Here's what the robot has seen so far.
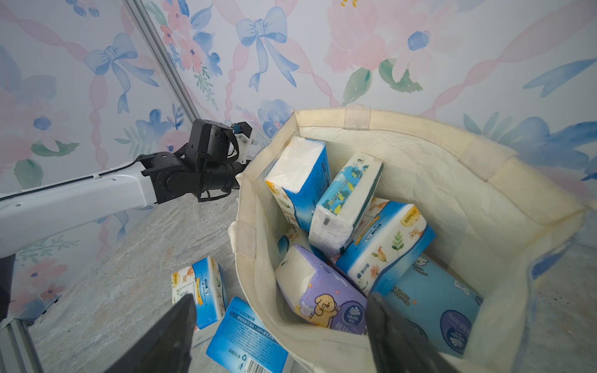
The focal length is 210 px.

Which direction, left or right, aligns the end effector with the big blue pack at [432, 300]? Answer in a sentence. For alignment with the big blue pack at [432, 300], the direction of travel is right.
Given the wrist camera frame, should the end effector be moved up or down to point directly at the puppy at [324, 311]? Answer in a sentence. For pointing at the puppy at [324, 311], the required shift in the wrist image is down.
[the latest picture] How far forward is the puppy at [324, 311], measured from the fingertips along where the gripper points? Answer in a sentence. Along the gripper's pointing direction, the puppy at [324, 311] lies ahead of the fingertips by 8.6 centimeters.
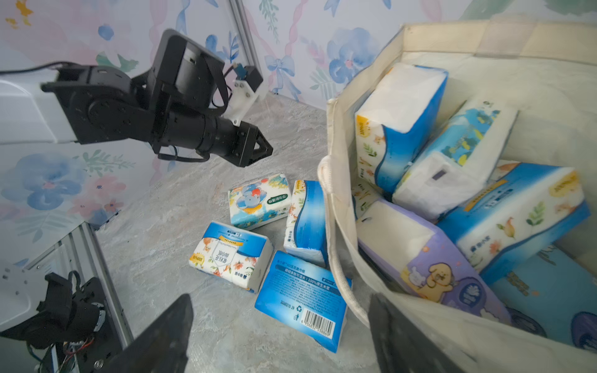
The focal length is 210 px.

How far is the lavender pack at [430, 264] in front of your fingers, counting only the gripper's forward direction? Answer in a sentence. Along the gripper's pointing direction, the lavender pack at [430, 264] lies ahead of the fingertips by 7.1 centimeters.
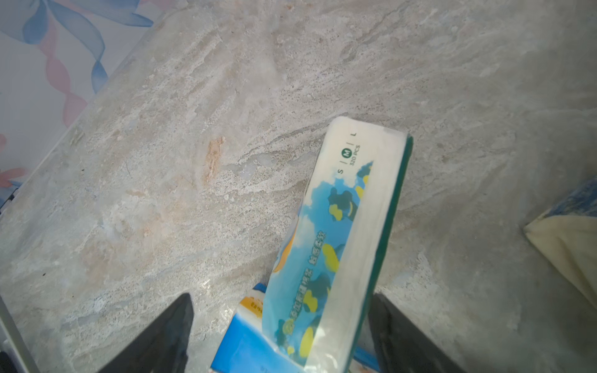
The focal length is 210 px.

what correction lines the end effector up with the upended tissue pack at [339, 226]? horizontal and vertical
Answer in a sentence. Getting the TCP in line with the upended tissue pack at [339, 226] takes 3.2 centimeters to the right and 1.0 centimeters up.
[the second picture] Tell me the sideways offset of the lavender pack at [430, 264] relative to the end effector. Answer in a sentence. Relative to the jaws, the side-to-side position of the lavender pack at [430, 264] is 12.3 centimeters to the right.
